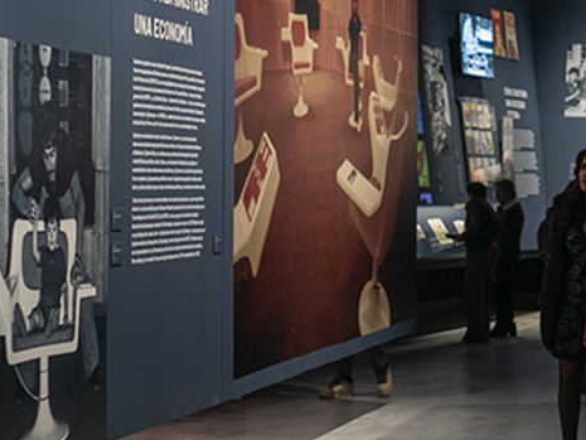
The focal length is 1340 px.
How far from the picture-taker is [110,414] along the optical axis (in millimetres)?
5364

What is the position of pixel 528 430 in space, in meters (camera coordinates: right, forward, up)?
(1.37, 7.77, -1.23)

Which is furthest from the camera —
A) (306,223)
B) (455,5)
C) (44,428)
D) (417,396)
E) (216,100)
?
(455,5)

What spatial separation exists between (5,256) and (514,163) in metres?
11.8

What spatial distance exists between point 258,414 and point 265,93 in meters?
2.49

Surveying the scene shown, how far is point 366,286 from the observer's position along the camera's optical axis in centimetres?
863

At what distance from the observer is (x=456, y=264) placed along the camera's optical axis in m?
13.6

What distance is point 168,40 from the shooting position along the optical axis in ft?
18.9

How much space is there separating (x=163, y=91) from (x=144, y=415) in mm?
1371

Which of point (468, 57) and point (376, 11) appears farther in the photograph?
point (468, 57)

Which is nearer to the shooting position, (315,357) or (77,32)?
(77,32)

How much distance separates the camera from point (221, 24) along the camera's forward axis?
20.7 feet

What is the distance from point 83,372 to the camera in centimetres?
514

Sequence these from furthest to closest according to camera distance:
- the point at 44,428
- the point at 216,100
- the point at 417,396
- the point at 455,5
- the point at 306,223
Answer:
the point at 455,5
the point at 417,396
the point at 306,223
the point at 216,100
the point at 44,428

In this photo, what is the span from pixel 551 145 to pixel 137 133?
12.0 meters

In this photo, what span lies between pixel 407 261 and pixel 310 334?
2086 millimetres

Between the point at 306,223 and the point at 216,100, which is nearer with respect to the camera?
the point at 216,100

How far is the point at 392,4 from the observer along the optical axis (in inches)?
359

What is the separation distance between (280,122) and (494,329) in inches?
257

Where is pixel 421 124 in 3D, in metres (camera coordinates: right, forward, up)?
(1.29, 13.39, 0.96)

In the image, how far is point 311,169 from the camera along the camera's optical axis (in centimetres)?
760

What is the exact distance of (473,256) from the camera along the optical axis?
12.5 meters

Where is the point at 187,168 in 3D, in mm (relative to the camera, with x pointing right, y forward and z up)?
(-468, 5986, 229)
